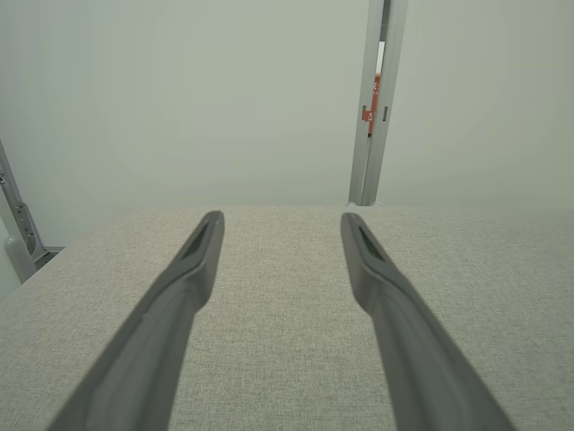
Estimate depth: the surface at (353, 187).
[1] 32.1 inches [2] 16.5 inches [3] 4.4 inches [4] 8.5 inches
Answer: [1] 32.1 inches
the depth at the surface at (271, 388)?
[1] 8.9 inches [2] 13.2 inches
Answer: [1] 8.9 inches
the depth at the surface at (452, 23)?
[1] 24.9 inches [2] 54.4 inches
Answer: [1] 24.9 inches
